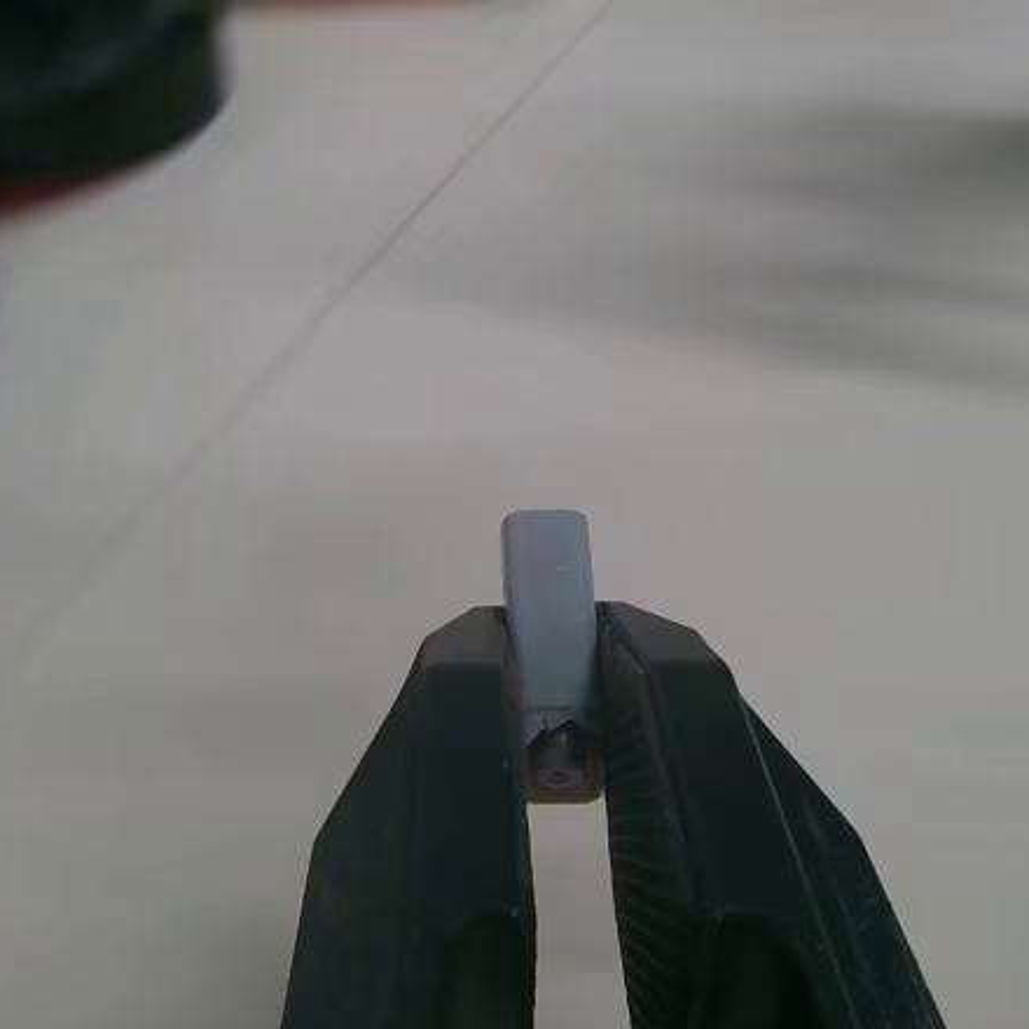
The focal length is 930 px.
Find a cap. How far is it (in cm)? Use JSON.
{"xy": [550, 613], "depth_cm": 9.3}
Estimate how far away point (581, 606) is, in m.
0.093
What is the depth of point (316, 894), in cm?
6.3
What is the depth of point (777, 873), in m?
0.061
